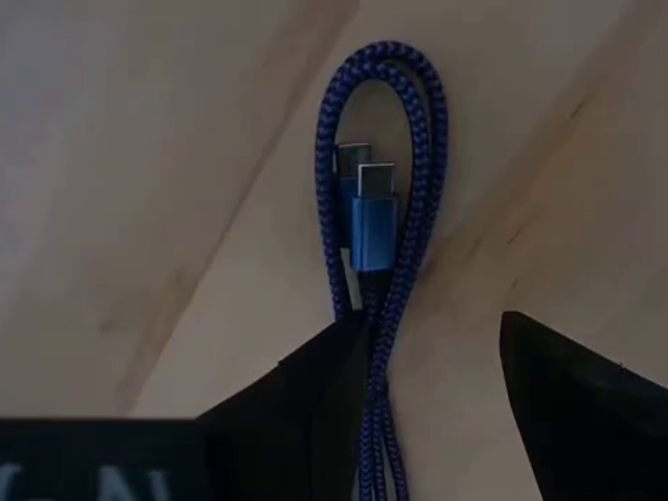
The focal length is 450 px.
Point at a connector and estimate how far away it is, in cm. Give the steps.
Position in the image: (375, 202)
Edges: (374, 163), (374, 270)
Size in the image = 270 - 163 = 107 px
Actual size ≈ 2.5 cm
Depth = focal length × actual size / size in the image = 450 × 2.5 / 107 = 10.5 cm
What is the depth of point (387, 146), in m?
0.106
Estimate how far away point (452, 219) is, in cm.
11.2
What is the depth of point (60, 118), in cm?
11.1
